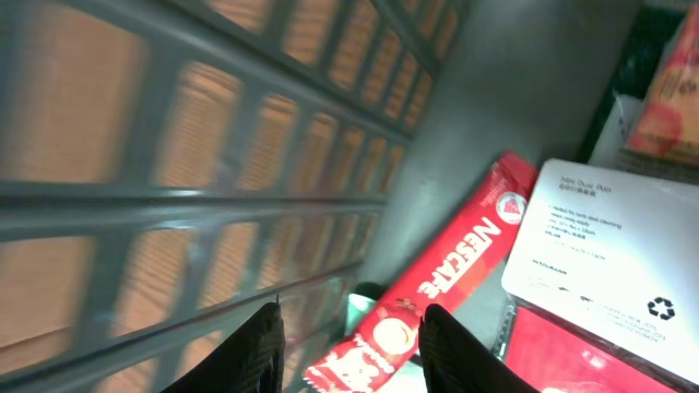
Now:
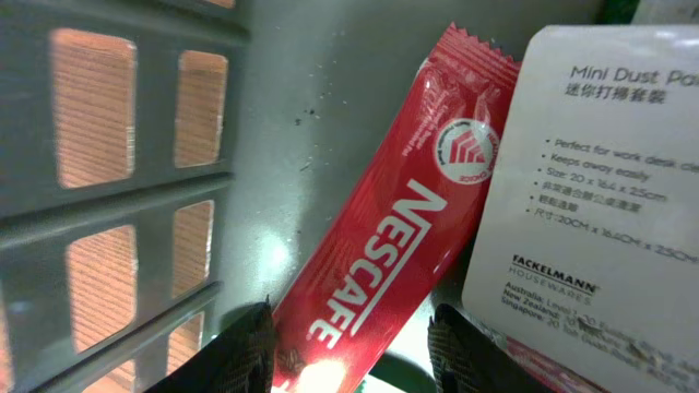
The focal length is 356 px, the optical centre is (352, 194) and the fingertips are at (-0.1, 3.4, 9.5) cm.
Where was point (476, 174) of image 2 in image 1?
[515, 219]
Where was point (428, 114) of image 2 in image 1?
[494, 187]
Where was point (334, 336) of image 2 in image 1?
[435, 292]
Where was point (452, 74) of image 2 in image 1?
[508, 172]
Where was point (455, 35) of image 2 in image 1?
[511, 155]
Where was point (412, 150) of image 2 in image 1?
[485, 203]
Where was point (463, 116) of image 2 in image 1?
[511, 191]
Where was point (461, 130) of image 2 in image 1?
[509, 197]
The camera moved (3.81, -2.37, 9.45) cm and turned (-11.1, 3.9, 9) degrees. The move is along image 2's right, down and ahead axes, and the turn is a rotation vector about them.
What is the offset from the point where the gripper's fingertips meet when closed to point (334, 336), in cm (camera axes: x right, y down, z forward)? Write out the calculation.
Match in image 1: (435, 292)
Lens distortion: small
With the camera's turn undone = (435, 292) rotated by (11.1, -3.9, -9) degrees = (416, 209)
Parallax in y = 209 - 336 = -127 px
Pixels from centre = 209 - 194 = 15 px
Depth = (focal length × move down - pixels from centre × move ahead) / parallax = (356 × (-2.37) - 15 × 9.45) / (-127) = (-843.72 - 141.75) / (-127) = -985.47 / (-127) = 7.8 cm
Right of the camera = (x - centre x) × depth / focal length = (334 - 352) × 7.8 / 356 = -0.4 cm
Down from the camera = (y - centre y) × depth / focal length = (336 - 194) × 7.8 / 356 = 3.1 cm
Offset = (right, down, depth) - fingertips = (-0.4, 3.1, 7.8) - (-0.1, 3.4, 9.5) = (-0.3, -0.3, -1.7) cm
Between the fingers? yes
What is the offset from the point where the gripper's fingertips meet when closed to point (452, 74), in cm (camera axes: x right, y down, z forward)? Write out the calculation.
Match in image 1: (508, 172)
Lens distortion: small, but the parallax is too slight for a reliable depth
Depth ≈ 7.6 cm
Right of the camera = (x - centre x) × depth / focal length = (452 - 352) × 7.6 / 356 = 2.1 cm
Down from the camera = (y - centre y) × depth / focal length = (74 - 194) × 7.6 / 356 = -2.6 cm
Offset = (right, down, depth) - fingertips = (2.1, -2.6, 7.6) - (-0.1, 3.4, 9.5) = (2.2, -6.0, -1.9) cm
Between the fingers? no
